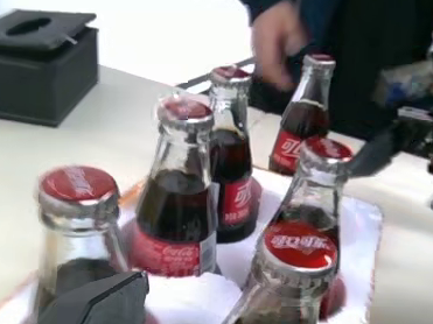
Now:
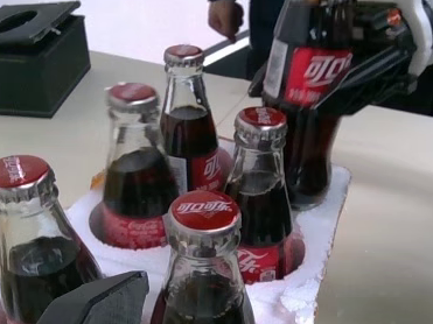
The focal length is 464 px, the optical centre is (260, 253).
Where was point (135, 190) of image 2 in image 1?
[176, 213]
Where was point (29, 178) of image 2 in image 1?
[96, 194]
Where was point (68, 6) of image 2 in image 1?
[84, 17]
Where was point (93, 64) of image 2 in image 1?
[102, 78]
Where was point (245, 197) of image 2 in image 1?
hidden
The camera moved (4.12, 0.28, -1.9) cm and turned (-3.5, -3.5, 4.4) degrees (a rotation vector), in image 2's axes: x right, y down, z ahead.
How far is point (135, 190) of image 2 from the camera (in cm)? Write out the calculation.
In image 1: (176, 213)
Lens distortion: small
Corrected for the turn = (176, 213) rotated by (3.5, 3.5, -4.4) degrees = (201, 190)
Disparity in x = 201 − 135 = 66 px
Pixels from centre = 201 − 260 = -59 px
Depth = (focal length × move right − pixels from centre × move ahead) ÷ disparity = (464 × 4.12 − (-59) × (-1.9)) ÷ 66 = (1911.68 − 112.1) ÷ 66 = 1799.58 ÷ 66 = 27.3 cm
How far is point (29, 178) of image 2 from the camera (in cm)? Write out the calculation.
In image 1: (96, 194)
Lens distortion: small
Corrected for the turn = (96, 194) rotated by (3.5, 3.5, -4.4) degrees = (121, 178)
Disparity in x = 121 − 29 = 92 px
Pixels from centre = 121 − 260 = -139 px
Depth = (focal length × move right − pixels from centre × move ahead) ÷ disparity = (464 × 4.12 − (-139) × (-1.9)) ÷ 92 = (1911.68 − 264.1) ÷ 92 = 1647.58 ÷ 92 = 17.9 cm
